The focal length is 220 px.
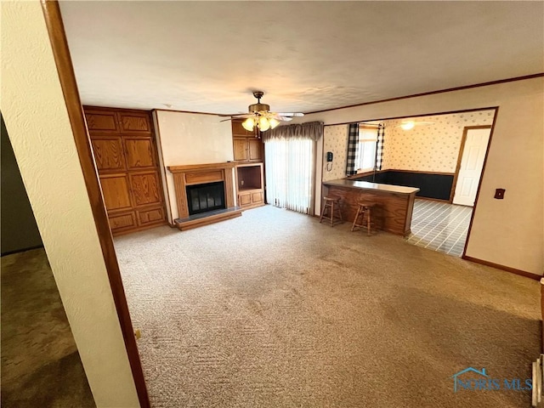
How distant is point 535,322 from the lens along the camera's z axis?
213cm

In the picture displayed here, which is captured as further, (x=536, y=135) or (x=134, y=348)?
(x=536, y=135)

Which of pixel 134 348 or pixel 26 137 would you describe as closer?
pixel 26 137

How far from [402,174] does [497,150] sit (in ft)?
13.9

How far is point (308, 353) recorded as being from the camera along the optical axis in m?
1.87

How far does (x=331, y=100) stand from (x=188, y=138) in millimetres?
2981

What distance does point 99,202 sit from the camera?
793 mm

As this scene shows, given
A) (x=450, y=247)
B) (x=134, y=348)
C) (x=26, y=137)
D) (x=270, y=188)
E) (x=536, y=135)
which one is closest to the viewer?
(x=26, y=137)

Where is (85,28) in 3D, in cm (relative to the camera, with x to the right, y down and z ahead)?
(-114, -107, 134)

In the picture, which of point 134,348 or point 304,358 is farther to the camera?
point 304,358

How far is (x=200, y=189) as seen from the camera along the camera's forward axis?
16.5ft

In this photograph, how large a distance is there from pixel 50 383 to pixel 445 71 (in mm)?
3758

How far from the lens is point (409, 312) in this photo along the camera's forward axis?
2281 millimetres

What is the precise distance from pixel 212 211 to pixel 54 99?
15.3 ft

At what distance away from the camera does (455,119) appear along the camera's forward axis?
5617 mm

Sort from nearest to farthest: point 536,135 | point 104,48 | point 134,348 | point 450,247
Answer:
point 134,348 → point 104,48 → point 536,135 → point 450,247

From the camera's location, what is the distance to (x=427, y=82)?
2.65 m

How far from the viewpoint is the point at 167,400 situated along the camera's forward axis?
1.54 meters

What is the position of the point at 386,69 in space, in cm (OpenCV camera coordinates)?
(113, -133, 217)

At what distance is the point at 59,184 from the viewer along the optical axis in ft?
2.38

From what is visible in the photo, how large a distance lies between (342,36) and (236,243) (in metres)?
3.27

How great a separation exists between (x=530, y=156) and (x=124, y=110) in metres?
6.12

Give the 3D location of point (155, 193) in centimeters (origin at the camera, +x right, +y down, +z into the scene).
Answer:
(-251, -23, 471)
